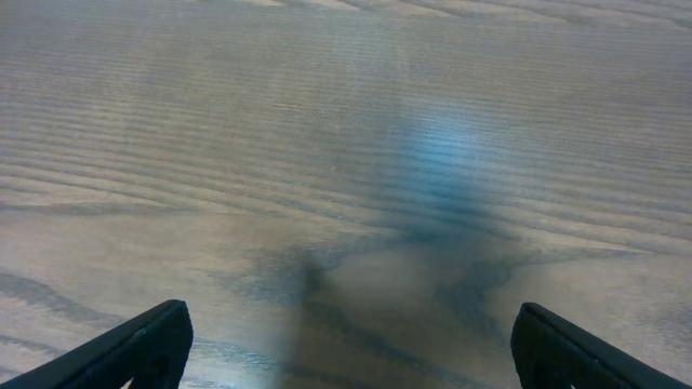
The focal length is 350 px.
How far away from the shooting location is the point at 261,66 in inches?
9.91

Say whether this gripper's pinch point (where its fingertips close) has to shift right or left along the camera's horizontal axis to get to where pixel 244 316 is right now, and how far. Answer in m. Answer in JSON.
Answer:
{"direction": "left", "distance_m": 0.052}

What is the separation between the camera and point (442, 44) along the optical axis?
257 millimetres

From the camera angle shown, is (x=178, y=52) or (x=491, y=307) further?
(x=178, y=52)

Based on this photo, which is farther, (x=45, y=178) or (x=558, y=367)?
(x=45, y=178)

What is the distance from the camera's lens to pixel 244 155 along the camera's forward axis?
22.0cm

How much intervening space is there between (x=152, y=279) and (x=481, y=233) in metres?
0.181

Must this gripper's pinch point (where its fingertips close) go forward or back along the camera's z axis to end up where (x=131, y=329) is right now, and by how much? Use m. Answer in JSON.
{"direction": "back", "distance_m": 0.021}

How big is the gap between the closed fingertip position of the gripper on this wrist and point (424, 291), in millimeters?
97

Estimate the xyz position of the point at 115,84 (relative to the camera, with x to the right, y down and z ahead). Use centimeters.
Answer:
(-16.6, -7.9, 24.8)

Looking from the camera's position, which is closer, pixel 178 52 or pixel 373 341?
pixel 373 341

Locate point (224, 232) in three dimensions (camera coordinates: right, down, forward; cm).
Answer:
(-7.0, 2.1, 19.8)

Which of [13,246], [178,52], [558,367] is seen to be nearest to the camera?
[558,367]

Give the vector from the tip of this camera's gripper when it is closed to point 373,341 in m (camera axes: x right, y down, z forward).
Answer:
(0.013, 0.038, 0.077)

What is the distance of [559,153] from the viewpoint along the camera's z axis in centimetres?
21.5

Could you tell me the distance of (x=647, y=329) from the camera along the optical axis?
17.2cm

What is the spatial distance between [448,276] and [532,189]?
0.246 ft

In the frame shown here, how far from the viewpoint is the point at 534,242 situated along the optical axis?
19.2 cm

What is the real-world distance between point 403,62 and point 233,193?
15.0 centimetres

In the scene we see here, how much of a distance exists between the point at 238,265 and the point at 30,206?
0.443 ft

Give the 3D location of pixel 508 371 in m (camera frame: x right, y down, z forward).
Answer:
(0.076, 0.083, 0.165)

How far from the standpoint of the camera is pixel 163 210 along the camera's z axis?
0.205 m

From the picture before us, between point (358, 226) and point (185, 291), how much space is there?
0.099 meters

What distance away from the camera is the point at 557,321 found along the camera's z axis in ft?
0.261

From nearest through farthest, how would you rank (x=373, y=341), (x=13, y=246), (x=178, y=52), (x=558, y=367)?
(x=558, y=367), (x=373, y=341), (x=13, y=246), (x=178, y=52)

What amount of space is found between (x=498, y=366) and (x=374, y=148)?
135 millimetres

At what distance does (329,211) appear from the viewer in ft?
0.664
